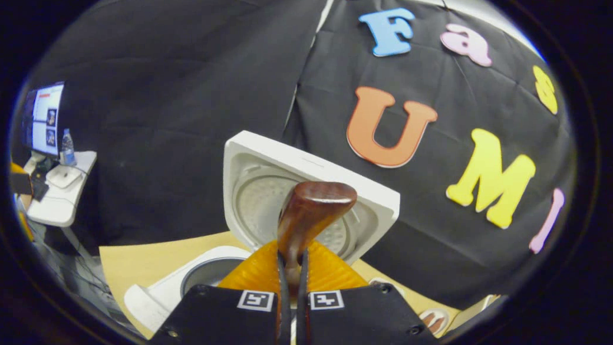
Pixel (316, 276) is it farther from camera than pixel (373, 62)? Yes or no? No.
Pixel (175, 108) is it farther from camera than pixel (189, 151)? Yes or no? No.
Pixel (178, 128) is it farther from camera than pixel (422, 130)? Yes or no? Yes.
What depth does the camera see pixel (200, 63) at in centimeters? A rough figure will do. 64
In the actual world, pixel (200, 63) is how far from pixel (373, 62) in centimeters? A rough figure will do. 76
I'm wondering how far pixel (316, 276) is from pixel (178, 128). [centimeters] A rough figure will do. 91
